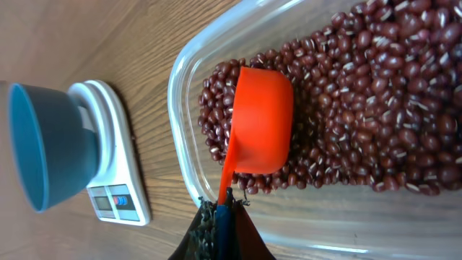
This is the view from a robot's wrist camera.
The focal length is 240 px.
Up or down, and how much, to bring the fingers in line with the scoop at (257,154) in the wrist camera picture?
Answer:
1.0 centimetres up
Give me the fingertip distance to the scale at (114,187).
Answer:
29.8 centimetres
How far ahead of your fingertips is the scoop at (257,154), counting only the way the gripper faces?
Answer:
3.1 centimetres
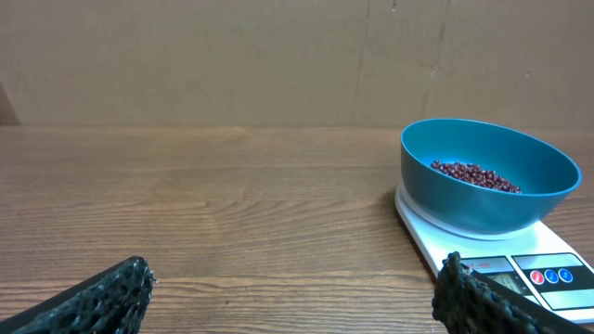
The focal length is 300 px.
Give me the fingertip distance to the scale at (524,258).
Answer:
30.7 centimetres
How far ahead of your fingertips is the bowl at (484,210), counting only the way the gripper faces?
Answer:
15.6 centimetres
